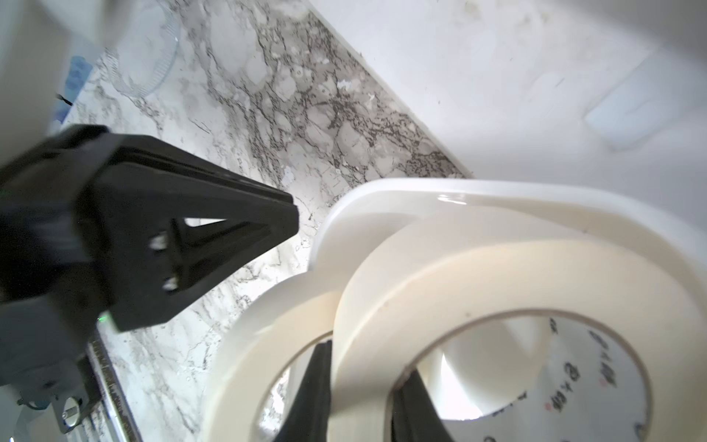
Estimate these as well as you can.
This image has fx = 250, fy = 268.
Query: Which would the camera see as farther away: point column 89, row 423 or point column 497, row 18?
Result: point column 89, row 423
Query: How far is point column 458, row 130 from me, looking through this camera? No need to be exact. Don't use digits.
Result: sixteen centimetres
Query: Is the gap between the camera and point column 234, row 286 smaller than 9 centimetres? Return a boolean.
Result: false
